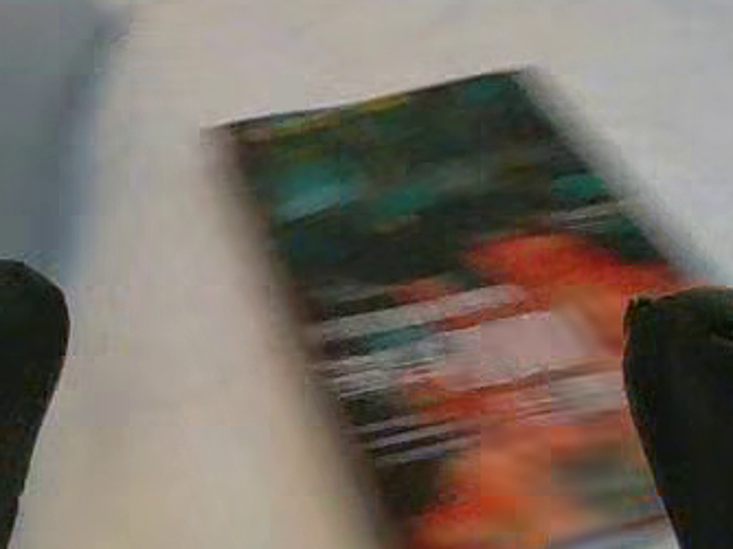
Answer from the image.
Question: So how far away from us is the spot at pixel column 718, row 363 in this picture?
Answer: 0.086 metres

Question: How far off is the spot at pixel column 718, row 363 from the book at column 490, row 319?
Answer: 0.223 metres

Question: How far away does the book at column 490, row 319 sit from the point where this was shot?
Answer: 0.309 metres

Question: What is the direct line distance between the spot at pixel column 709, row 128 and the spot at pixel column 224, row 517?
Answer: 0.262 metres

